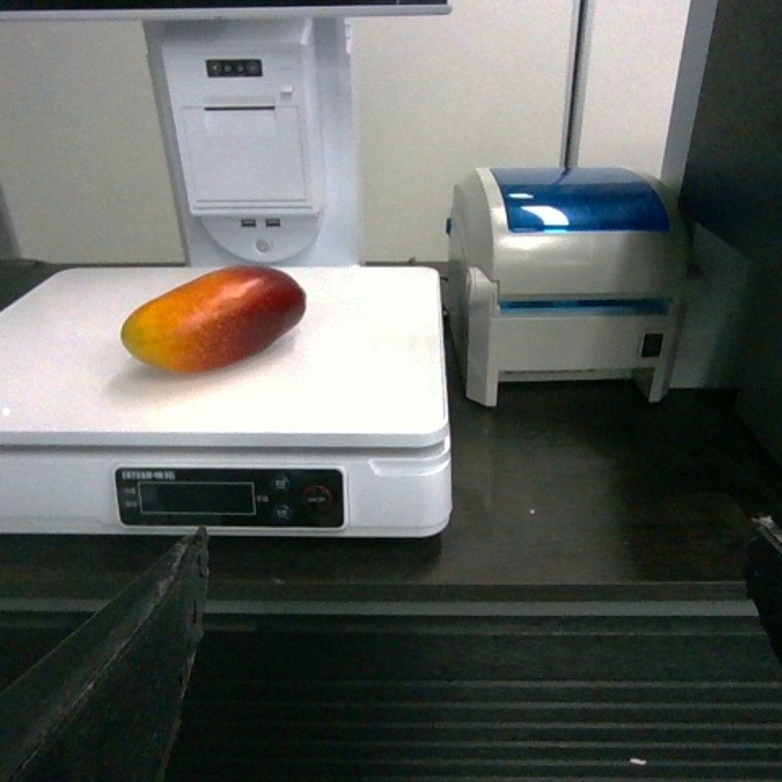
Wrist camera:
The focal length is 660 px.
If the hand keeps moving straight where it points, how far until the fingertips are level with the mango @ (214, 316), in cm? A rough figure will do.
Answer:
Close to 30cm.
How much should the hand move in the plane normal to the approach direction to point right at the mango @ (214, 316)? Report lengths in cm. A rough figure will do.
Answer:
The gripper should go 13cm left and 9cm down.
